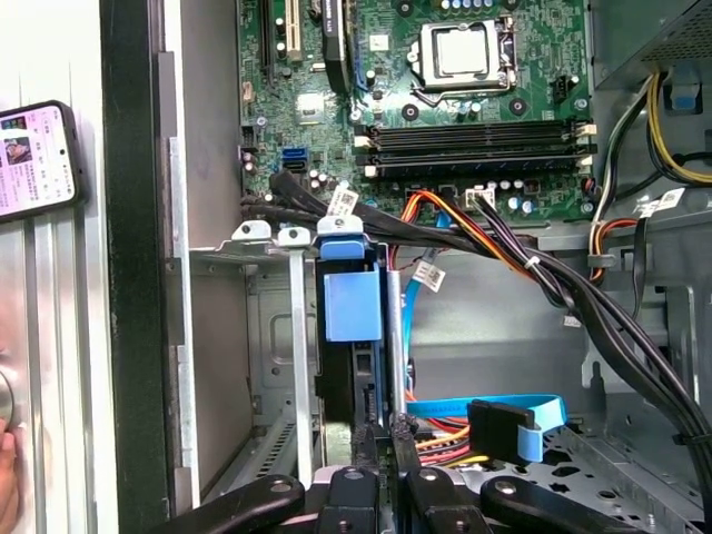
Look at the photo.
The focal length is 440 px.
> So how far away from us is the spot at (284, 249) in this picture?
A. 175 mm B. 94 mm C. 27 mm D. 50 mm
A
> Estimate the distance from the camera to the spot at (31, 343).
A. 1485 mm B. 3129 mm C. 334 mm D. 705 mm
C
> The spot at (284, 249) is how far from the spot at (466, 87)?
A. 367 mm B. 207 mm C. 1149 mm D. 649 mm
B
> how far away is the spot at (83, 375) from the camera in this shot
A. 1401 mm B. 332 mm C. 682 mm D. 161 mm
B
> what is distance of the spot at (72, 145) to the camera
A. 327 mm B. 69 mm C. 150 mm D. 714 mm
A
> What's the z-distance of the spot at (275, 309) from the camera?
A. 326 mm B. 109 mm C. 189 mm
A
